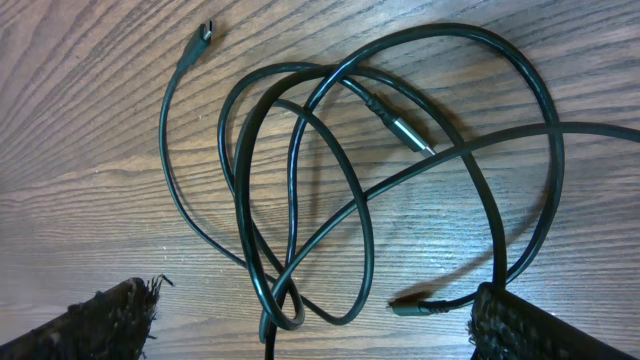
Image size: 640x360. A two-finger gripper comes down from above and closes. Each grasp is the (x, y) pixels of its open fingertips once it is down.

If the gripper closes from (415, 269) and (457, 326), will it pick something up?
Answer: Yes

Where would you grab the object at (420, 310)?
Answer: [[419, 280], [439, 318]]

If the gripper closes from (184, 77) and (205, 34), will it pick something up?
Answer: No

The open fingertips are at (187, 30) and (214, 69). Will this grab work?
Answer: Yes

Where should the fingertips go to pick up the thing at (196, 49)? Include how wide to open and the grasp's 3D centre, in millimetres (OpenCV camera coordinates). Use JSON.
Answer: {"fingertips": [[177, 33], [210, 80]], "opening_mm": 32, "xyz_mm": [-73, -72, 192]}

